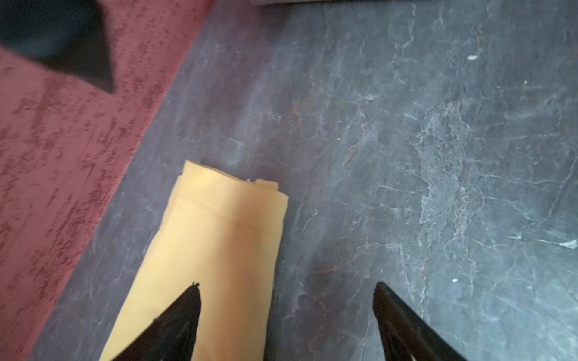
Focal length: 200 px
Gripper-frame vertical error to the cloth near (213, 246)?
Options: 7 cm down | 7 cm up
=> 7 cm down
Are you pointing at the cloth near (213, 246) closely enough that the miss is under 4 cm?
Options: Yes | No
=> No
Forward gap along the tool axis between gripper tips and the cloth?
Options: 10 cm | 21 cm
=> 10 cm
